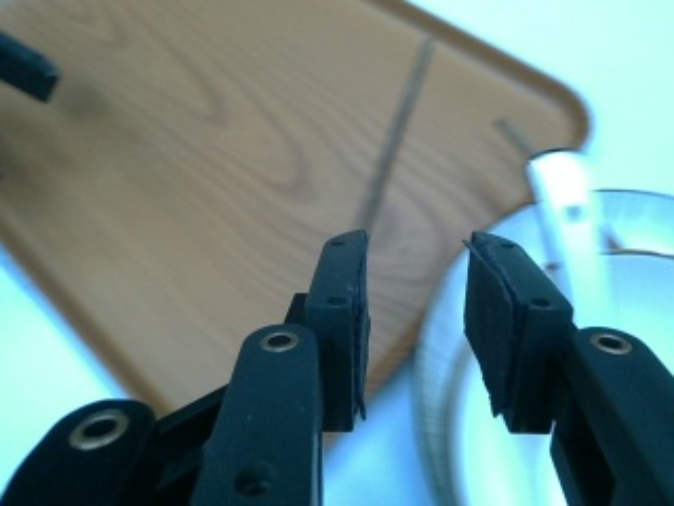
the spot at (x=656, y=106) further than 0.6 meters from cam
No.
the spot at (x=30, y=296) further than 0.11 meters from cam
Yes.
the spot at (x=529, y=405) further than 0.04 meters from cam
Yes.
